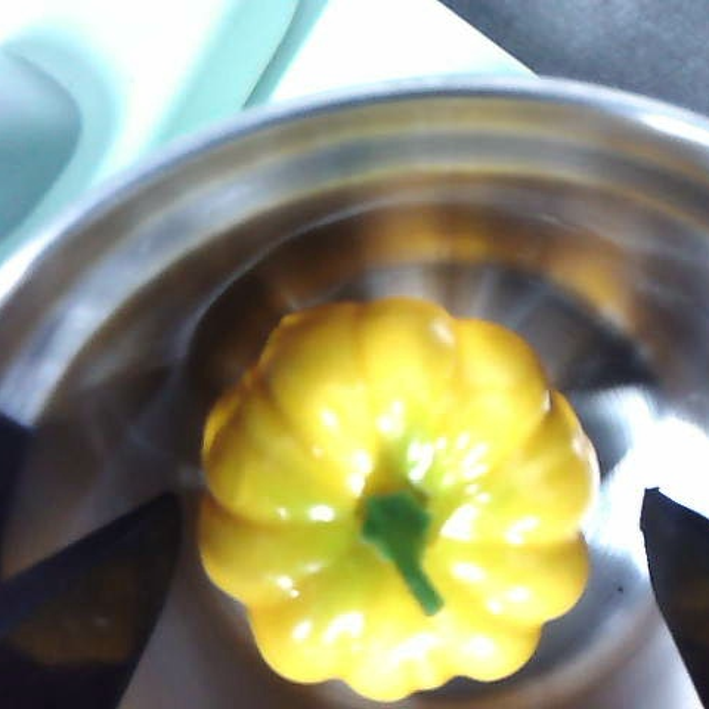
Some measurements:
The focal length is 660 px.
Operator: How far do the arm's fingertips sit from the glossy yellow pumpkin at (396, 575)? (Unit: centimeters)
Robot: The glossy yellow pumpkin lies roughly 1.3 cm from the fingertips.
